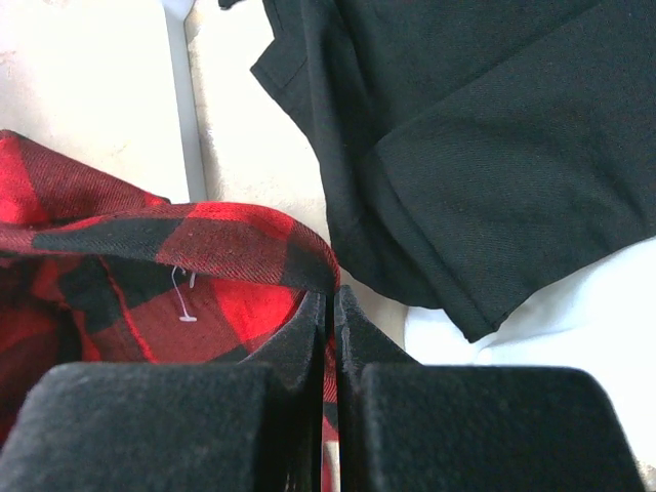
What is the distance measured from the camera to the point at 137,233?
13.0 centimetres

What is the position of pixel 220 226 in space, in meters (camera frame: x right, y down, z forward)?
(-0.038, -0.009, 0.135)

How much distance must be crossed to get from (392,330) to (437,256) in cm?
7.3

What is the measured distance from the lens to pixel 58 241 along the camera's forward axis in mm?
129

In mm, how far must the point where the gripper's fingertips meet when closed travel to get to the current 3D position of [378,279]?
28

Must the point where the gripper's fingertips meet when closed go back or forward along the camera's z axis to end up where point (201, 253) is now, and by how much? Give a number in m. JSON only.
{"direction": "back", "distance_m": 0.022}

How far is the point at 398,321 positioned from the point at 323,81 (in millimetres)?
132

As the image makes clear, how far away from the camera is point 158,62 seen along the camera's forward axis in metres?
0.253

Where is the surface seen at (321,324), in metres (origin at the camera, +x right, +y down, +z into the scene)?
(-0.003, 0.019, 0.104)

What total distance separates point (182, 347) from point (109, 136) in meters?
0.190

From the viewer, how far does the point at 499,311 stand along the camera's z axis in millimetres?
155

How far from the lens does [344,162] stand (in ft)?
0.575

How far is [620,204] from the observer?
6.06 inches

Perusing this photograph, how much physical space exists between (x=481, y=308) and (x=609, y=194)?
6.6 cm

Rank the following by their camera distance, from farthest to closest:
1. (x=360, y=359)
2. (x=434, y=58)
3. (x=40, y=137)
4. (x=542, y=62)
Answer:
(x=40, y=137) → (x=434, y=58) → (x=542, y=62) → (x=360, y=359)

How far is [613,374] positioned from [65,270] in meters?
0.241

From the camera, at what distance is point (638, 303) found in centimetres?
15.8

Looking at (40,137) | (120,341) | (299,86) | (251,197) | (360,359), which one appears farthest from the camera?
(40,137)

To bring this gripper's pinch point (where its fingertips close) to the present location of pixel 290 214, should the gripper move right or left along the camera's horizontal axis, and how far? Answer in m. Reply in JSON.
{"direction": "left", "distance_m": 0.026}

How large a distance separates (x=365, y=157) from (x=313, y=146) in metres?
0.057

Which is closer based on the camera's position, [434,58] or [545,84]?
[545,84]

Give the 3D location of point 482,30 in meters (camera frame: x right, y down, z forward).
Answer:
(0.060, -0.089, 0.161)

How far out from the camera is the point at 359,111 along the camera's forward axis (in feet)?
0.623

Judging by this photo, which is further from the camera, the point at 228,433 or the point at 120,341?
the point at 120,341

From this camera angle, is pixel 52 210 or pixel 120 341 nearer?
pixel 52 210

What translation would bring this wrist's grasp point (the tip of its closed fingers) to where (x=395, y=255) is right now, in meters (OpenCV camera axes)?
(0.027, -0.014, 0.027)

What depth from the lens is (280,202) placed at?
0.250 meters
